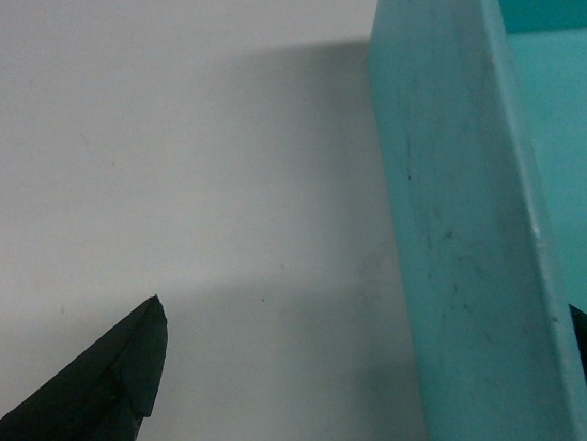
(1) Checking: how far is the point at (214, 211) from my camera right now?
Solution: Looks like 16.3 centimetres.
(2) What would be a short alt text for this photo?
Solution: Gripper beside a scuffed teal container
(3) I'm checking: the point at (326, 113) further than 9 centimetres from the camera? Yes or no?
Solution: yes
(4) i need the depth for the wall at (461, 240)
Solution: 9.0 centimetres.
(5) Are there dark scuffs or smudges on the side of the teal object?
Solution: Yes, there are.
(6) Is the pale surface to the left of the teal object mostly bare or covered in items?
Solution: Mostly bare
